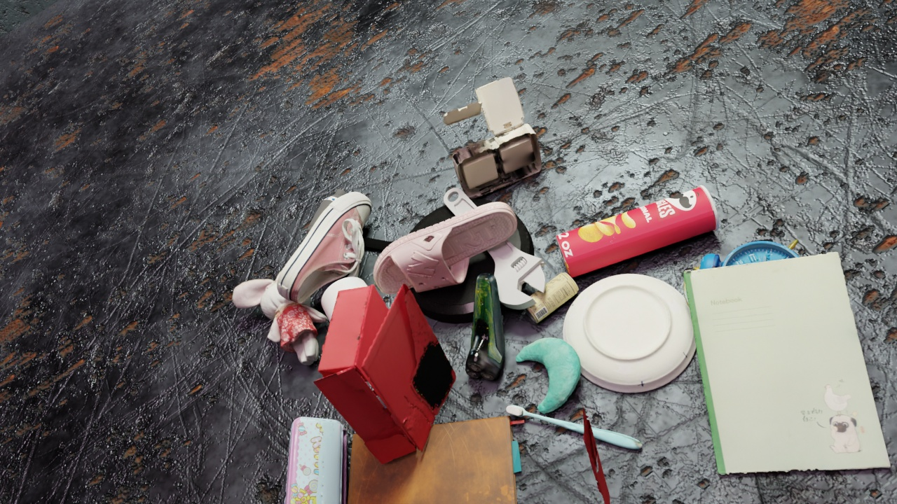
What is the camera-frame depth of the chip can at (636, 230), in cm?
94.4
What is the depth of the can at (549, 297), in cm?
94.8
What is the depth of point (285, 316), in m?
1.02
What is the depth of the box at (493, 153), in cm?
105.4
